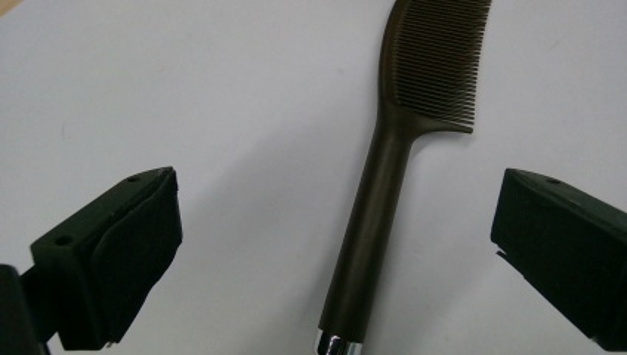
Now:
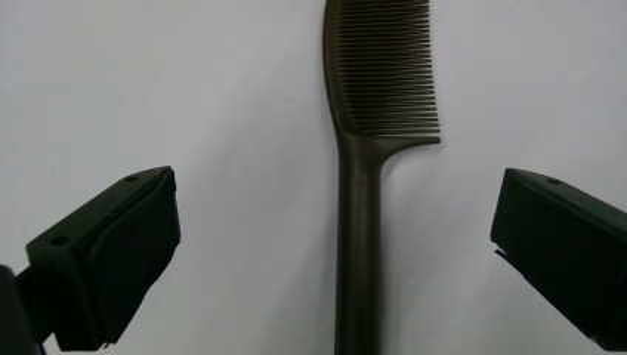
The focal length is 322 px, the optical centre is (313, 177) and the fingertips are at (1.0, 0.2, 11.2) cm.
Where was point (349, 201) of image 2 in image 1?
[378, 160]
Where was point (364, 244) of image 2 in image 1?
[381, 203]
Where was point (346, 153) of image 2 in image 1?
[384, 119]
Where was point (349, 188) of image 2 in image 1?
[380, 150]
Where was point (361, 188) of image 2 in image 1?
[393, 148]
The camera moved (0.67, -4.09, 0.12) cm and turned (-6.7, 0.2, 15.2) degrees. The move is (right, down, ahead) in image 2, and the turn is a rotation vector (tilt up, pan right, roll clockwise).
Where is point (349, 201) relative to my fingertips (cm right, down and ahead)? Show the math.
In image 1: (378, 160)
Lens distortion: small
Corrected for the turn = (378, 160) rotated by (6.7, -0.2, -15.2) degrees = (366, 106)
Disparity in y = 106 − 201 = -95 px
Pixels from centre = 106 − 177 = -71 px
Depth = (focal length × move down − pixels from centre × move ahead) ÷ disparity = (322 × (-4.09) − (-71) × 0.12) ÷ (-95) = (-1316.98 − (-8.52)) ÷ (-95) = -1308.46 ÷ (-95) = 13.8 cm
Right of the camera = (x − centre x) × depth ÷ focal length = (349 − 313) × 13.8 ÷ 322 = 1.5 cm
Down from the camera = (y − centre y) × depth ÷ focal length = (201 − 177) × 13.8 ÷ 322 = 1.0 cm
From the fingertips = (right, down, depth) − fingertips = (1.5, 1.0, 13.8) − (1.0, 0.2, 11.2) = (0.5, 0.8, 2.6) cm
Between the fingers? no
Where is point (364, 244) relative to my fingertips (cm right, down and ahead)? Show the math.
In image 1: (381, 203)
Lens distortion: small
Corrected for the turn = (381, 203) rotated by (6.7, -0.2, -15.2) degrees = (379, 147)
Disparity in y = 147 − 244 = -97 px
Pixels from centre = 147 − 177 = -30 px
Depth = (focal length × move down − pixels from centre × move ahead) ÷ disparity = (322 × (-4.09) − (-30) × 0.12) ÷ (-97) = (-1316.98 − (-3.6)) ÷ (-97) = -1313.38 ÷ (-97) = 13.5 cm
Right of the camera = (x − centre x) × depth ÷ focal length = (364 − 313) × 13.5 ÷ 322 = 2.1 cm
Down from the camera = (y − centre y) × depth ÷ focal length = (244 − 177) × 13.5 ÷ 322 = 2.8 cm
From the fingertips = (right, down, depth) − fingertips = (2.1, 2.8, 13.5) − (1.0, 0.2, 11.2) = (1.1, 2.6, 2.3) cm
Between the fingers? no
